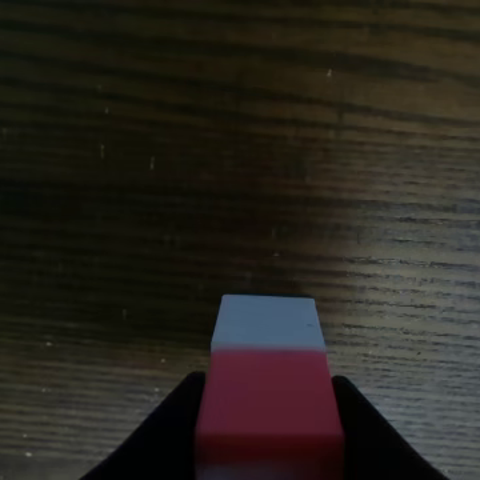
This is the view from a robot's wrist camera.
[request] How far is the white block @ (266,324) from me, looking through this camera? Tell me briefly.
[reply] I'd estimate 10.3 centimetres.
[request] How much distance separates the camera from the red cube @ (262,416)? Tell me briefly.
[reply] Somewhere near 7.0 centimetres.
